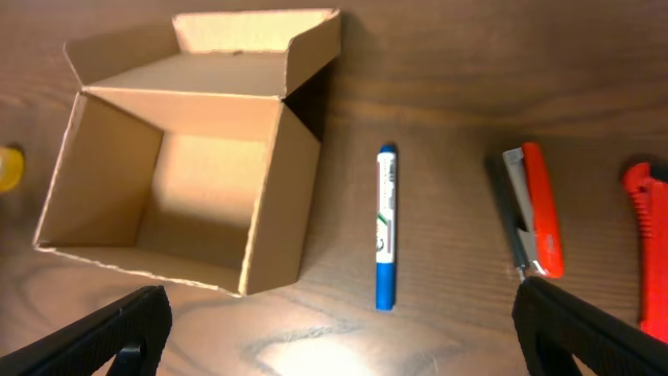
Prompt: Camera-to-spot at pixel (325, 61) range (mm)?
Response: about 303 mm

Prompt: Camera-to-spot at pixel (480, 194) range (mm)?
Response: about 283 mm

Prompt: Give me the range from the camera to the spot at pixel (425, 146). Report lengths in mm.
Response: about 302 mm

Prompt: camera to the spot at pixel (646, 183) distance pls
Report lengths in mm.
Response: about 242 mm

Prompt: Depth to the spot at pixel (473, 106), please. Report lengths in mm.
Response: about 298 mm

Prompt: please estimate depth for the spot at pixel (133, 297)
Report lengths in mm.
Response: about 83 mm

